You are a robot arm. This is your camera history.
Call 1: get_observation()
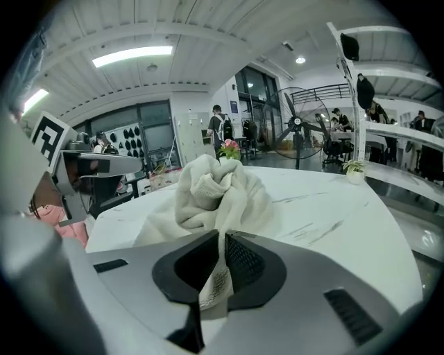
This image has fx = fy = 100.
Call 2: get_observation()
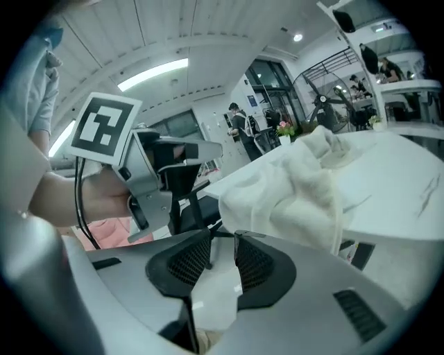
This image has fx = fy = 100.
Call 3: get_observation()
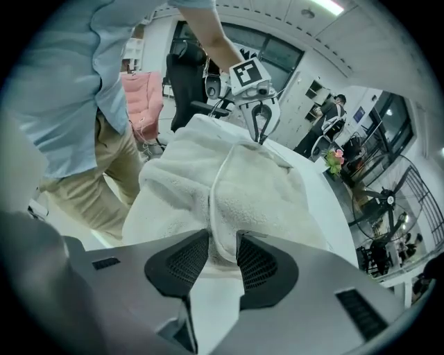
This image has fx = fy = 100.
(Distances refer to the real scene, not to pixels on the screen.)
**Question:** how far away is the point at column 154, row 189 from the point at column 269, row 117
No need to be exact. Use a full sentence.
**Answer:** The point at column 269, row 117 and the point at column 154, row 189 sit about 1 foot from each other.

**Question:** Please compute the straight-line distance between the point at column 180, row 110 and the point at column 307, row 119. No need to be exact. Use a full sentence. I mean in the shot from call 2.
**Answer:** The vector from the point at column 180, row 110 to the point at column 307, row 119 has a length of 21 feet.

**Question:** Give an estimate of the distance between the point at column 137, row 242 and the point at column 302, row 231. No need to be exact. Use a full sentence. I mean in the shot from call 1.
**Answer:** A string stretched from the point at column 137, row 242 to the point at column 302, row 231 would measure 1 foot.

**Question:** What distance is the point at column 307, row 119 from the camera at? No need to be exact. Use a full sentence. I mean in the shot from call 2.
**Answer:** The point at column 307, row 119 is at a depth of 14 feet.

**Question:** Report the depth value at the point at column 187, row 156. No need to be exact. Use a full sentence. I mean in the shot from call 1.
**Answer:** From the look of it, the point at column 187, row 156 is 8 feet from the camera.

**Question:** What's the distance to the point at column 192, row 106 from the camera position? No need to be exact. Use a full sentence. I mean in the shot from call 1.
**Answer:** Along the camera's viewing axis, the point at column 192, row 106 is 9 feet out.

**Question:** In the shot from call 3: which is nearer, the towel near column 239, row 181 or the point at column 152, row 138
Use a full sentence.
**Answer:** Between the towel near column 239, row 181 and the point at column 152, row 138, the one more in the foreground is the towel near column 239, row 181.

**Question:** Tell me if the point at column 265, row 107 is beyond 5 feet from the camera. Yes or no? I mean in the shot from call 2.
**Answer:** yes

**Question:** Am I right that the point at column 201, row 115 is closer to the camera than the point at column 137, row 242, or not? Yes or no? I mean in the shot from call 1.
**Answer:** no

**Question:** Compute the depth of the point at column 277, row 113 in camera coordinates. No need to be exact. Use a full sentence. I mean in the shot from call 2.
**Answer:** The depth of the point at column 277, row 113 is 10 feet.

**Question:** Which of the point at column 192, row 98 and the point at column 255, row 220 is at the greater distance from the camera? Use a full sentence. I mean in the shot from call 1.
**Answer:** Of the two, the point at column 192, row 98 and the point at column 255, row 220, the farther is the point at column 192, row 98.

